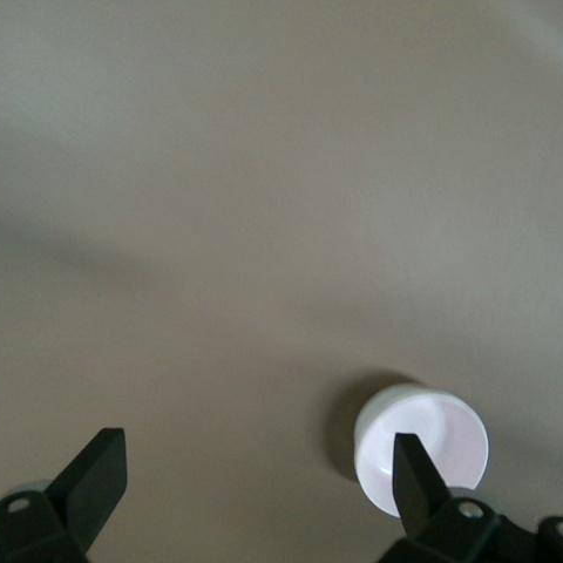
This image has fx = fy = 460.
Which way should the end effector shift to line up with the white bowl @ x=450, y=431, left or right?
right
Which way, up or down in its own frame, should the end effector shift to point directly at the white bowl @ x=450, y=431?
down
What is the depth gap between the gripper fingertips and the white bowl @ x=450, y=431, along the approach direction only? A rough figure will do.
24 cm
